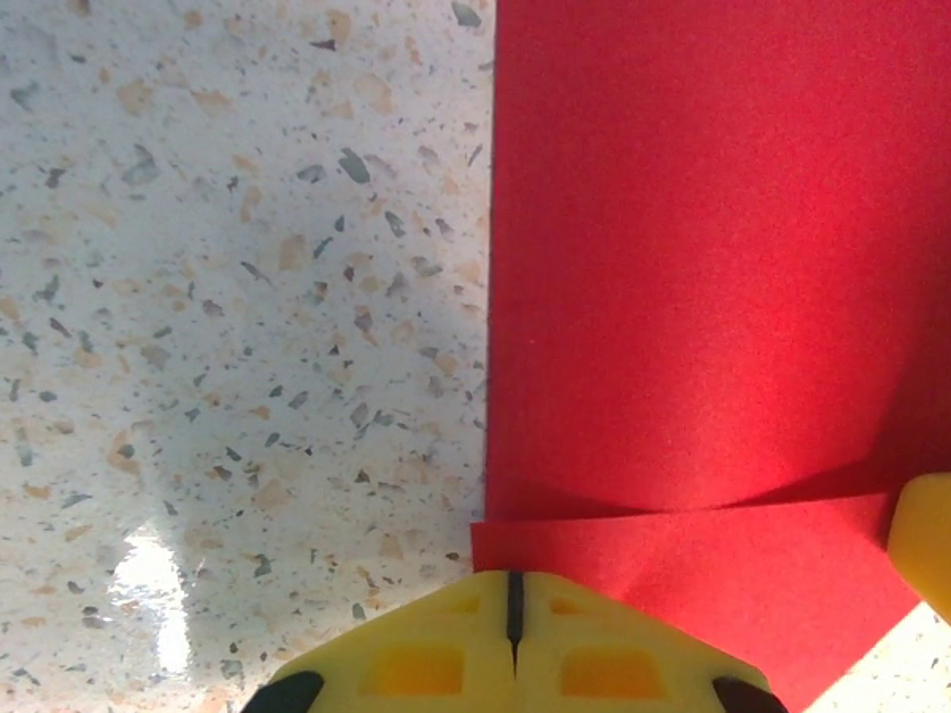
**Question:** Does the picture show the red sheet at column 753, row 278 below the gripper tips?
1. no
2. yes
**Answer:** 1

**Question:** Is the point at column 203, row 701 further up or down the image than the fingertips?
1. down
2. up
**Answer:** 1

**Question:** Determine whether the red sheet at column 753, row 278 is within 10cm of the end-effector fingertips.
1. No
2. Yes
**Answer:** 2

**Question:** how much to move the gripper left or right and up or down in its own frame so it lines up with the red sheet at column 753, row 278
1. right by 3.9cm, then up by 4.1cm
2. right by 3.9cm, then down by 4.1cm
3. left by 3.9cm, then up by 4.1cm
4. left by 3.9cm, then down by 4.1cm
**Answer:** 1

